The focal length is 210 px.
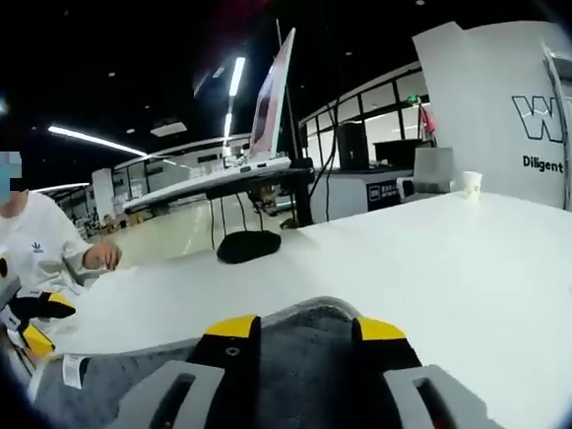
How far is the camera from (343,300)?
0.576 ft

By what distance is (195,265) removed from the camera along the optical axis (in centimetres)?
30.3

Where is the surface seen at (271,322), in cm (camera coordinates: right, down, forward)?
(-1.3, 8.6, 15.0)

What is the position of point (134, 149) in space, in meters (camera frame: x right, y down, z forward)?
(-4.443, -1.943, 4.635)

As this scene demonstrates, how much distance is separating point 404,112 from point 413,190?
7.293 ft

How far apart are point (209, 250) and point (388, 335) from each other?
0.34 m

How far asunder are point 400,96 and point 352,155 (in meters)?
2.11

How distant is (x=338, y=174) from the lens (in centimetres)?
232.6

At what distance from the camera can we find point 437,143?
2077 millimetres

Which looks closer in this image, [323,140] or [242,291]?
[242,291]

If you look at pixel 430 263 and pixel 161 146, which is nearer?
pixel 430 263

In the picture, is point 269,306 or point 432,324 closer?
point 432,324

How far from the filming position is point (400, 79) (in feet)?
9.60

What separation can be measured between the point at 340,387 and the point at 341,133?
2846 millimetres

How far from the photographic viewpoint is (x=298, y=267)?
257mm

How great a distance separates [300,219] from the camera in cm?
50.2

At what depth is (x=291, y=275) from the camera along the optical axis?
0.787ft
